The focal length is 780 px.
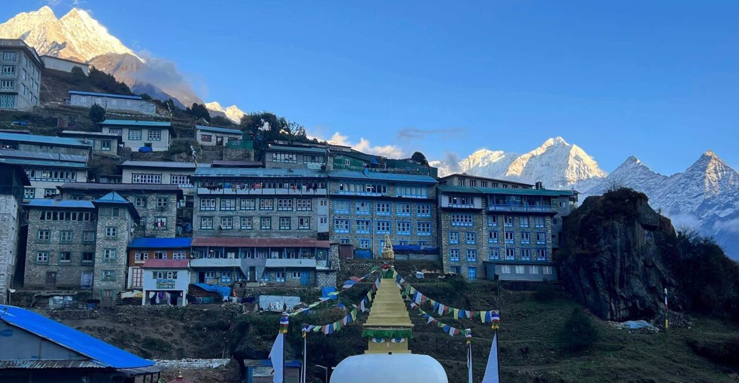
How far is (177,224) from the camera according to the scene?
68009 mm

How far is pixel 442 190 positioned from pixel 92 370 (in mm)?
47796

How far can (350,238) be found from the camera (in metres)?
68.3

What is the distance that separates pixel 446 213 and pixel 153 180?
2759 centimetres

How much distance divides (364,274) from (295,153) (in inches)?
797

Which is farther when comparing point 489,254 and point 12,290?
point 489,254

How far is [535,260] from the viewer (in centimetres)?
6987

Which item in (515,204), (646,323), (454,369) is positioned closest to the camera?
(454,369)

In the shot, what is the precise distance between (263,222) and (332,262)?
7.56 metres

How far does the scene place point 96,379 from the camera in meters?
26.5

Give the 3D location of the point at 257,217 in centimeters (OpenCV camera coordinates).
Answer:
(-962, 228, 6738)

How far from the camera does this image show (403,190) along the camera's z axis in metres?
71.0

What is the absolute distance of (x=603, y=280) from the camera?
205ft

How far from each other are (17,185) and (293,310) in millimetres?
22829

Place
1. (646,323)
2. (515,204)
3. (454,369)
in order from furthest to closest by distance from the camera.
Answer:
(515,204) > (646,323) > (454,369)

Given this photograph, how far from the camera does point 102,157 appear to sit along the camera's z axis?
3108 inches

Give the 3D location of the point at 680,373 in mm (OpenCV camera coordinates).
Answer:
(20334, 11908, 51046)

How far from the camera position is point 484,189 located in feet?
236

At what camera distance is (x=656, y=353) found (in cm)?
5386

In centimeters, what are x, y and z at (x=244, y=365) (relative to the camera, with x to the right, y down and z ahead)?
(-765, 1069, 4797)

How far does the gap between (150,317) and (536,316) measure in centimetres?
2867

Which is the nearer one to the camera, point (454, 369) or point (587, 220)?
point (454, 369)

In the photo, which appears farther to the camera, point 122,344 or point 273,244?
point 273,244
